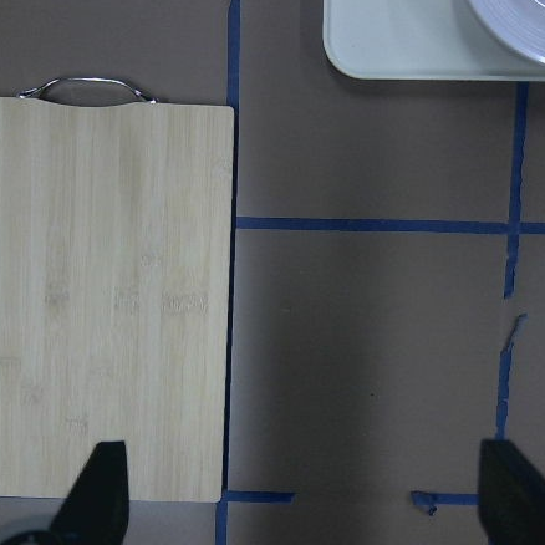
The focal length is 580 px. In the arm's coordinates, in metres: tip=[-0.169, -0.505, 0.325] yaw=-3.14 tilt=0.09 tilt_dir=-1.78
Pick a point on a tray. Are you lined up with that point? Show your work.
Tray: at (387, 23)
Going straight down, the gripper lands at: (264, 306)
Gap right in the image ≈ 0.103 m
Gap up in the image ≈ 0.232 m
Image right, in the arm's axes = (cos(yaw), sin(yaw)) = (cos(-3.14), sin(-3.14)) = (-1.000, -0.002)
Image up, in the arm's axes = (-sin(yaw), cos(yaw)) = (0.002, -1.000)
Move = gap right × image right + gap up × image up = 0.103 × (-1.000, -0.002) + 0.232 × (0.002, -1.000) = (-0.103, -0.232) m
Goal = tip + move = (-0.169, -0.505) + (-0.103, -0.232) = (-0.272, -0.737) m
Length of the move = √((-0.103)² + (-0.232)²) = 0.254 m
Lined up (within 0.02 m)? 0.254 ≥ 0.02, so no
